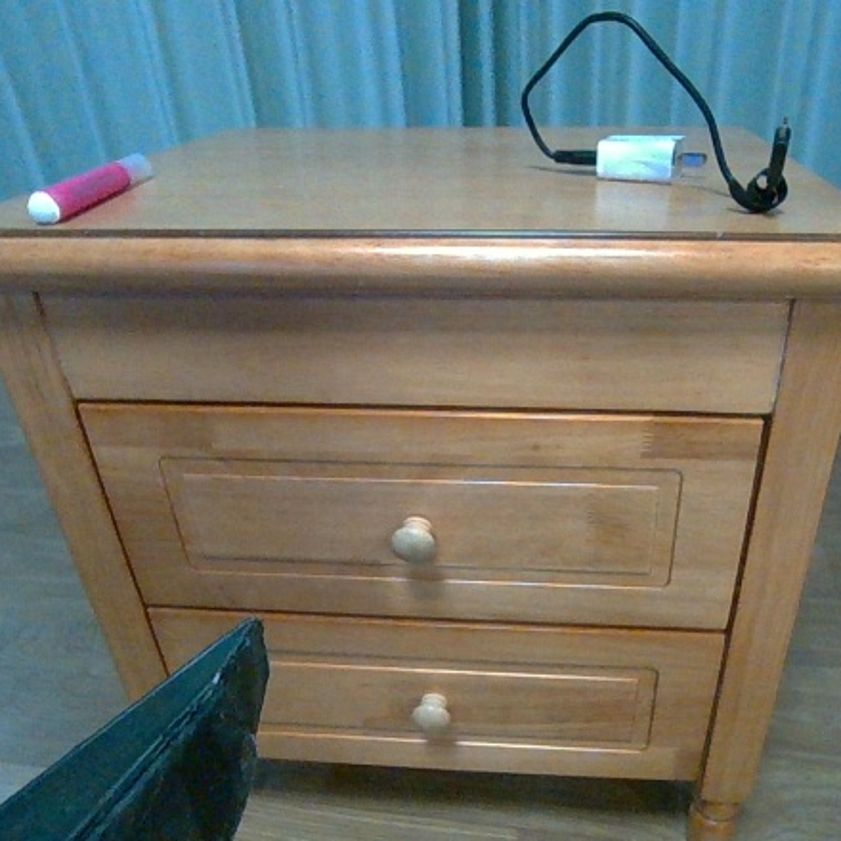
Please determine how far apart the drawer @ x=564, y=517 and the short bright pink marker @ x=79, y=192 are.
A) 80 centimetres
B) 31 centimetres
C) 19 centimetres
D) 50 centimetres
B) 31 centimetres
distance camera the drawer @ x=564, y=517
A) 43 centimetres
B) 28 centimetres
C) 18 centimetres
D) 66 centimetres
A) 43 centimetres
